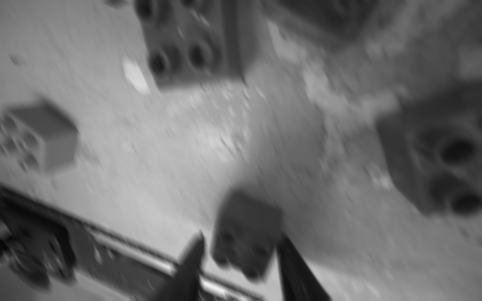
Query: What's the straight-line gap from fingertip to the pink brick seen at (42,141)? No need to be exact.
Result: about 131 millimetres
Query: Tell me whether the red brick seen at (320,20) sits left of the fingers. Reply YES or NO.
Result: NO
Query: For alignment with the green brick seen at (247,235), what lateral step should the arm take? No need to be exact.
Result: right 3 millimetres
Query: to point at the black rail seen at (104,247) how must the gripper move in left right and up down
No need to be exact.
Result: left 127 millimetres, down 59 millimetres
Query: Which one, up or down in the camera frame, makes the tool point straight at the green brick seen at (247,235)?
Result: up
